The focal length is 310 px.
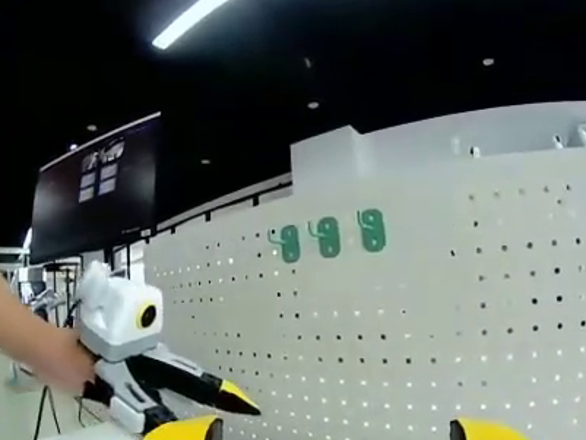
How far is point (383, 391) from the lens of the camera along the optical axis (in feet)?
0.911

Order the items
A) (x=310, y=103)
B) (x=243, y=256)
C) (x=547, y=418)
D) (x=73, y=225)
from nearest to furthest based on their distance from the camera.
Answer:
1. (x=547, y=418)
2. (x=243, y=256)
3. (x=73, y=225)
4. (x=310, y=103)

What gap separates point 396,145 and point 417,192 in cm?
283.5

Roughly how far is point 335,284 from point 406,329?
92 millimetres

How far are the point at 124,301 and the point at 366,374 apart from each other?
25.0 cm

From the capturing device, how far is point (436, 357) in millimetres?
254

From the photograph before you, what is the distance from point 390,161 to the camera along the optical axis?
288.4 cm

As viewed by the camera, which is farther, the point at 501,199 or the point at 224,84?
the point at 224,84

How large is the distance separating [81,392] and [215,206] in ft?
14.483

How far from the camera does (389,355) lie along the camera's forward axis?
11.07 inches

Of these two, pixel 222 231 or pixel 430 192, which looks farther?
pixel 222 231

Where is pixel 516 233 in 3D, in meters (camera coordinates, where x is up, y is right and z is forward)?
(-0.003, 0.203, 0.230)

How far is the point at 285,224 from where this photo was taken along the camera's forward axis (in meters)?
0.376

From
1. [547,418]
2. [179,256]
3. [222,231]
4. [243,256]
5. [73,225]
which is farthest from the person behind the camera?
[73,225]

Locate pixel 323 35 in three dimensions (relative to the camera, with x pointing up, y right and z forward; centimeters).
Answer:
(147.7, 19.1, 213.5)

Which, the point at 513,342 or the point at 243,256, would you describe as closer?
the point at 513,342

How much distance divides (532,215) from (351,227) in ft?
0.616

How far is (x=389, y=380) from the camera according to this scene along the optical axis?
276 millimetres

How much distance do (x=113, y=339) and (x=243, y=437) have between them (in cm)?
29.4

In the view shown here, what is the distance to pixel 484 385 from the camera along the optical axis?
0.724 feet

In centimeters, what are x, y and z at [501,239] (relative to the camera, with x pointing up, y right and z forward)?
(-1.0, 19.0, 23.7)

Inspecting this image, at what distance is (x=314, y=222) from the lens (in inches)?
13.88

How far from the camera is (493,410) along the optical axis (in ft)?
0.686
